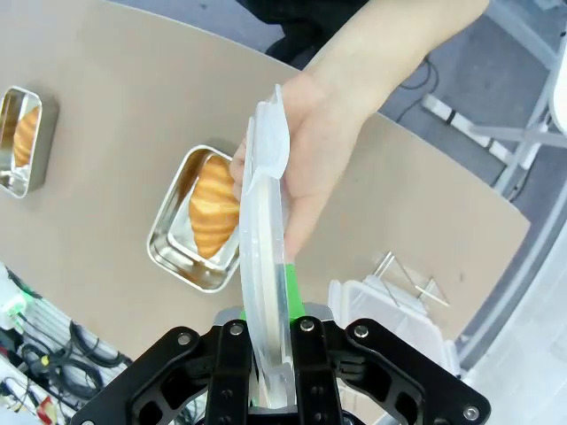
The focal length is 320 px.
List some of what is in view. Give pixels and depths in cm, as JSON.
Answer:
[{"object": "croissant", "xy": [213, 210], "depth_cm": 41.2}]

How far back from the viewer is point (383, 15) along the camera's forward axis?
18.7 cm

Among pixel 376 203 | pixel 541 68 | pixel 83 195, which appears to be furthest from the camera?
pixel 541 68

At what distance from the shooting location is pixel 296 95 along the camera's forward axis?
0.20m

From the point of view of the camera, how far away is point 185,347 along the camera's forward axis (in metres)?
0.10

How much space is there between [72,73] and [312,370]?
1.884ft

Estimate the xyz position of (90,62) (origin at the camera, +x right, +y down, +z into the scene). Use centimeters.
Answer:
(-31.4, -25.5, 41.5)

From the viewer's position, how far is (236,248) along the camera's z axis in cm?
47.5

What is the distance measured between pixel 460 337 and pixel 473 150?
98.5 cm

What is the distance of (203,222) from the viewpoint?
0.42 m

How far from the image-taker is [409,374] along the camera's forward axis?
8.2 centimetres

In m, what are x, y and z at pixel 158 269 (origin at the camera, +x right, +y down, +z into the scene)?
(-0.206, 0.083, 0.498)

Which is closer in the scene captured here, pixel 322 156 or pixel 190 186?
pixel 322 156

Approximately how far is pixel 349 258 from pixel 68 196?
1.593 feet

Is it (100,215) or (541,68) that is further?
(541,68)

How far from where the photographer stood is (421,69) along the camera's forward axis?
3.867 feet

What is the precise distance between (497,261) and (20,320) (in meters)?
1.22

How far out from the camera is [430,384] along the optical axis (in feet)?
0.25
